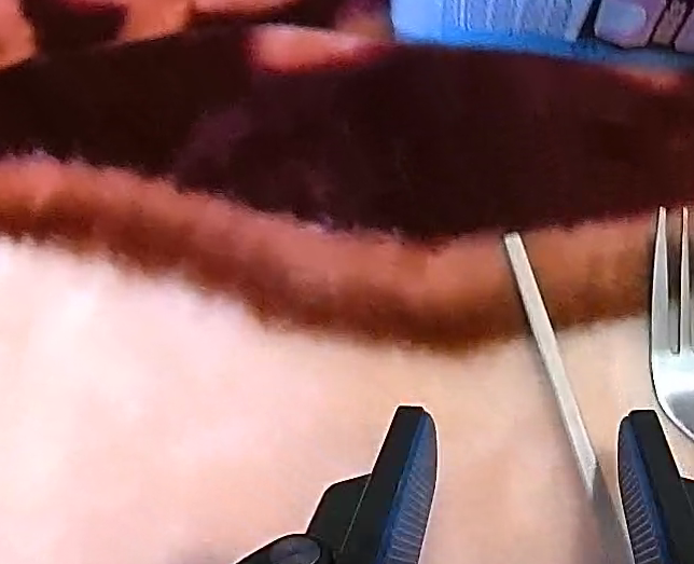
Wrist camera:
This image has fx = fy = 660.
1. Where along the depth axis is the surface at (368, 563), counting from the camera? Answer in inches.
3.3 in.
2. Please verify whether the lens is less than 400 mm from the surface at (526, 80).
Yes.
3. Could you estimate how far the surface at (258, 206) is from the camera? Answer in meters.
0.164 m.
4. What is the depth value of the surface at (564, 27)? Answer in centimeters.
17.8 cm.
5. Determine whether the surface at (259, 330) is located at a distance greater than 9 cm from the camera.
Yes.
